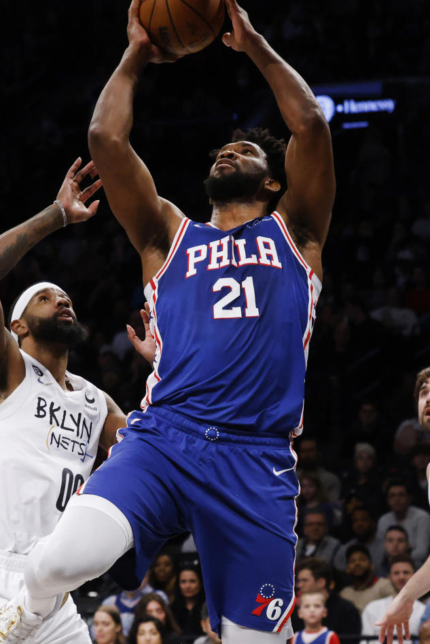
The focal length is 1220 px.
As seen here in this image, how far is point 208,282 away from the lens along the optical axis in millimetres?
4349

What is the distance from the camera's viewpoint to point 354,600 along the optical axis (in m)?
9.60

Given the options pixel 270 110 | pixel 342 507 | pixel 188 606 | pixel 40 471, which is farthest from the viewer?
pixel 270 110

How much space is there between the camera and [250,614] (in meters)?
4.04

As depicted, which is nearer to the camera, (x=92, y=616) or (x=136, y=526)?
(x=136, y=526)

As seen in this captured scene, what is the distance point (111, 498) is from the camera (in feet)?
13.1

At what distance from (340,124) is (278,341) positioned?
597 inches

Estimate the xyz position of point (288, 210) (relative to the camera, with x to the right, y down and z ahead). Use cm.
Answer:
(27, -41, 458)

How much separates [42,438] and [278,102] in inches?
68.0

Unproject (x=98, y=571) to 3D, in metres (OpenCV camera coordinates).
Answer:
(-0.37, 0.81, 3.91)

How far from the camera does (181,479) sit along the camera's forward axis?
13.5ft

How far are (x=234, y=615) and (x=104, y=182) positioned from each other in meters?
1.62

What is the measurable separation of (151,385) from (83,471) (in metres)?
0.98

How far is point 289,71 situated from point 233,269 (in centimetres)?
79

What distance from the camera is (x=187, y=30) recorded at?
4.67 m

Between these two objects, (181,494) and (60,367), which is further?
(60,367)

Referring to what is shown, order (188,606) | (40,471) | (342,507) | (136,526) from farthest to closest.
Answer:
(342,507)
(188,606)
(40,471)
(136,526)

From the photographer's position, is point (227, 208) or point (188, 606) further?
point (188, 606)

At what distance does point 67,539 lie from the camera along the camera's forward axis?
3.88 m

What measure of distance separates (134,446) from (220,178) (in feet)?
3.48

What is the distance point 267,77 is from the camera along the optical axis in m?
4.58

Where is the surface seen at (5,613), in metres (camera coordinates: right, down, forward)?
(-0.73, 1.02, 4.23)

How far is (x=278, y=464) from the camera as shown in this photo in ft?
13.9
